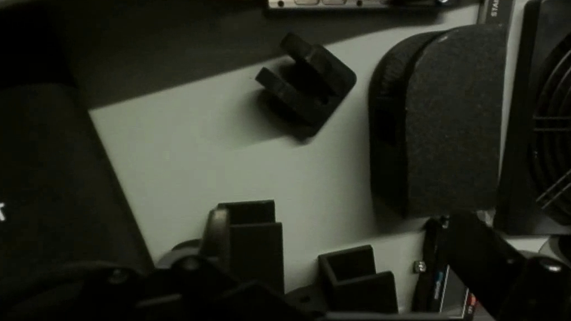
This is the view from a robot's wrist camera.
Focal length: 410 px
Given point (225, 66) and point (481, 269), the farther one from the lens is point (225, 66).
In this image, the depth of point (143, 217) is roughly 21.7 cm.
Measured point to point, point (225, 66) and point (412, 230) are 14.0 cm apart.
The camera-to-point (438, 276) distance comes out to 23.3 cm.
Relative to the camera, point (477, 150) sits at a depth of 18.4 cm.
